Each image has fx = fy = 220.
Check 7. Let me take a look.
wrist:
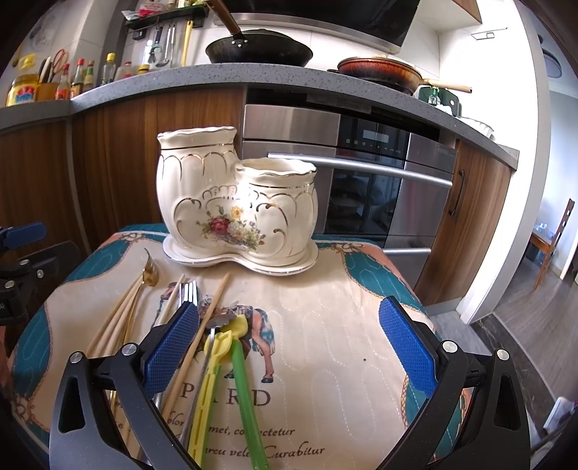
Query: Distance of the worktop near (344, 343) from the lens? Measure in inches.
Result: around 6.6 inches
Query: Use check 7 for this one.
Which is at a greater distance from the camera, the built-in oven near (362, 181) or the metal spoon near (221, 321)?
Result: the built-in oven
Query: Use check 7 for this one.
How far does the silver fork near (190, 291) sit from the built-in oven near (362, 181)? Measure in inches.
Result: around 17.2 inches
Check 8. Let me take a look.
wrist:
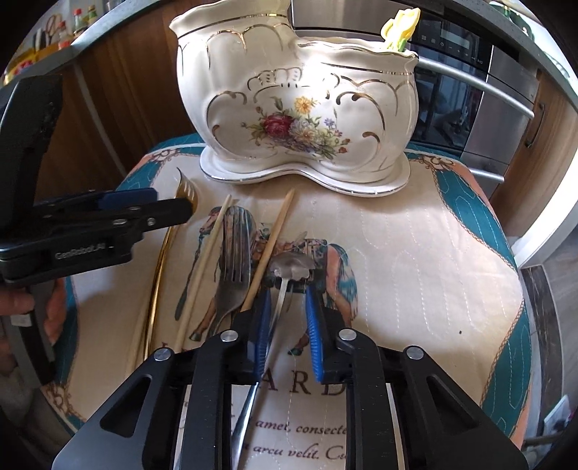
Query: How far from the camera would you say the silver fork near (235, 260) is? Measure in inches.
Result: around 5.8 inches
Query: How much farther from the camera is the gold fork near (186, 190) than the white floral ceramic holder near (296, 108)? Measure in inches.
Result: around 2.1 inches
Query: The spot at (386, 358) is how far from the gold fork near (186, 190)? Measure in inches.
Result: around 7.2 inches
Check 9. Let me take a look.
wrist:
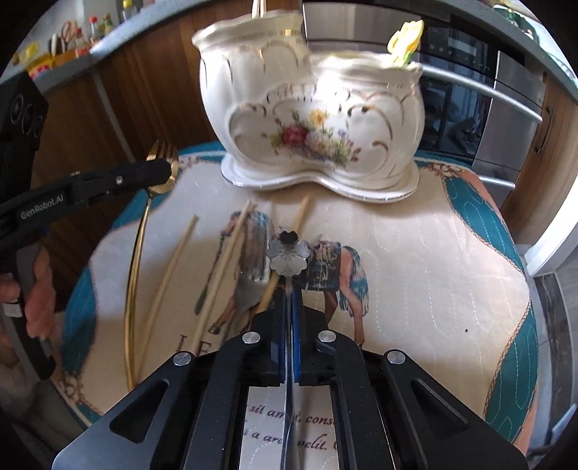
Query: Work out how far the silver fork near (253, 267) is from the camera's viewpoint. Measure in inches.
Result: around 6.1 inches
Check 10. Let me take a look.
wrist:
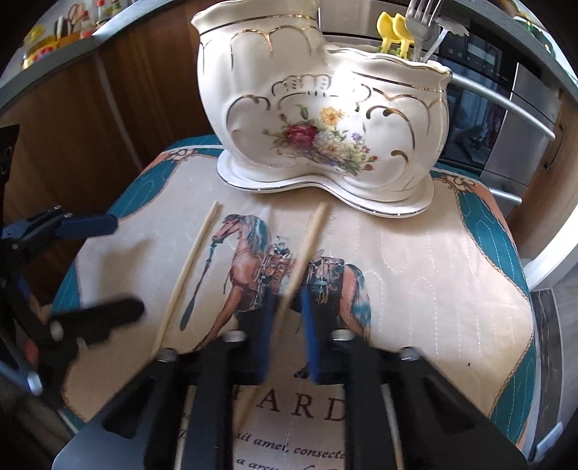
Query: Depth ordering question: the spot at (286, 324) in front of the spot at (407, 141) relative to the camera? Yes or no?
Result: no
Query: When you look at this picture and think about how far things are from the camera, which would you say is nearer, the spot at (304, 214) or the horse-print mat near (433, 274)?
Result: the horse-print mat near (433, 274)
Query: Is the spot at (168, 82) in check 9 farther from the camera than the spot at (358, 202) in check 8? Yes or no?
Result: yes
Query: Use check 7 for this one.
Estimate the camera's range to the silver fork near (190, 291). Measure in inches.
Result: around 8.1 inches
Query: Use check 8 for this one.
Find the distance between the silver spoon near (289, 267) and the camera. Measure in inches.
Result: around 5.4 inches
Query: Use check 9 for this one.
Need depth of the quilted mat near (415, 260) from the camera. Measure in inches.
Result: around 5.6 inches
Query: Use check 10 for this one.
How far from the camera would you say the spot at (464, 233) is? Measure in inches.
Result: around 5.7 inches
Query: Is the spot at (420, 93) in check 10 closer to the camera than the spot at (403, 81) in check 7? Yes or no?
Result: yes
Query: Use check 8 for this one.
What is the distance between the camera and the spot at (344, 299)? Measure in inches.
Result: around 4.9 inches
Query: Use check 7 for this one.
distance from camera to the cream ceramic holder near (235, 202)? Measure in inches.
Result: around 7.8 inches
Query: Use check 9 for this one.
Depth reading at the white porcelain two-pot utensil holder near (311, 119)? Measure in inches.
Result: around 5.2 inches
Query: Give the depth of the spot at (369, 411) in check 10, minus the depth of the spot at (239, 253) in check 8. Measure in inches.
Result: -4.1 inches
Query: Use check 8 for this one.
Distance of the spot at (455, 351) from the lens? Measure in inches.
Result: around 3.7 inches
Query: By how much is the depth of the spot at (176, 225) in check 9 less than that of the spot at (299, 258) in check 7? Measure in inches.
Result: 1.8 inches
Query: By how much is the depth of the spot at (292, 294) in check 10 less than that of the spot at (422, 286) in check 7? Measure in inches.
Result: 22.9 inches
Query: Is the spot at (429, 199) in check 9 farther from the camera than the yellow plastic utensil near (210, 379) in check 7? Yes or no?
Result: yes
